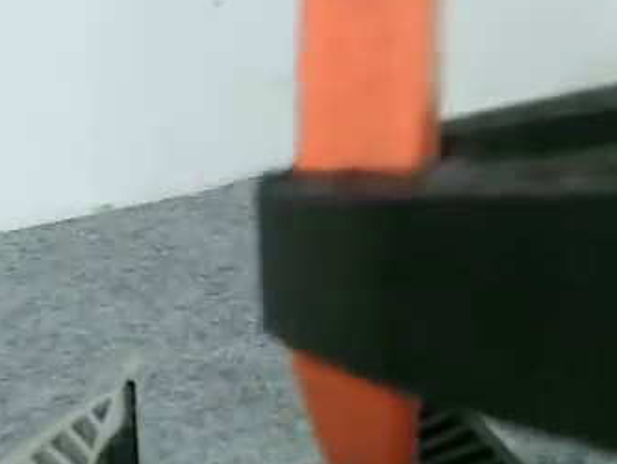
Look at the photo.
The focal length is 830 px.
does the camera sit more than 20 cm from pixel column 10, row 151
Yes
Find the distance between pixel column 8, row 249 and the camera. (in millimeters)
427 mm
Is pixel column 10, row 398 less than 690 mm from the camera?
Yes
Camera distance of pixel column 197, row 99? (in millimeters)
527 mm
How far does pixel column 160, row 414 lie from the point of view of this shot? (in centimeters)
33.9 cm
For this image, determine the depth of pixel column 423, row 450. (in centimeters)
10.7 cm
